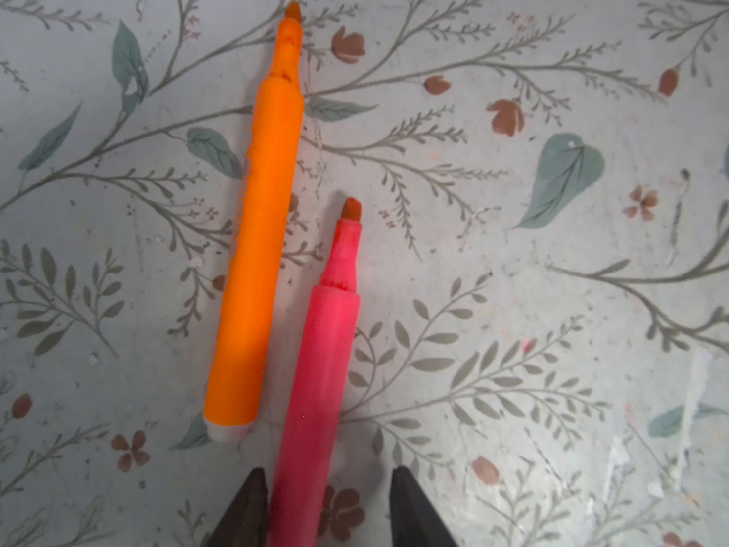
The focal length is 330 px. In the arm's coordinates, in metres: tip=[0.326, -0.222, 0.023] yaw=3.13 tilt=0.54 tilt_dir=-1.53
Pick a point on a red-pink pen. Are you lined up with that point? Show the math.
Red-pink pen: pixel (298, 411)
Where the gripper would land: (324, 489)
Offset right in the image ≈ -0.007 m
Offset up in the image ≈ 0.021 m
Image right, in the arm's axes = (cos(yaw), sin(yaw)) = (cos(3.13), sin(3.13)) = (-1.000, 0.012)
Image up, in the arm's axes = (-sin(yaw), cos(yaw)) = (-0.012, -1.000)
Move = offset right × image right + offset up × image up = -0.007 × (-1.000, 0.012) + 0.021 × (-0.012, -1.000) = (0.007, -0.021) m
Target = tip + move = (0.326, -0.222) + (0.007, -0.021) = (0.333, -0.243) m
Length of the move = √(0.007² + (-0.021)²) = 0.022 m
Lined up (within 0.02 m)? 0.022 ≥ 0.02, so no
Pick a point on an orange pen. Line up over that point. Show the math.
Orange pen: pixel (258, 246)
Where the gripper would land: (324, 489)
Offset right in the image ≈ -0.019 m
Offset up in the image ≈ 0.065 m
Image right, in the arm's axes = (cos(yaw), sin(yaw)) = (cos(3.13), sin(3.13)) = (-1.000, 0.012)
Image up, in the arm's axes = (-sin(yaw), cos(yaw)) = (-0.012, -1.000)
Move = offset right × image right + offset up × image up = -0.019 × (-1.000, 0.012) + 0.065 × (-0.012, -1.000) = (0.018, -0.065) m
Target = tip + move = (0.326, -0.222) + (0.018, -0.065) = (0.344, -0.287) m
Length of the move = √(0.018² + (-0.065)²) = 0.067 m
Already lined up (within 0.02 m)? 0.067 ≥ 0.02, so no
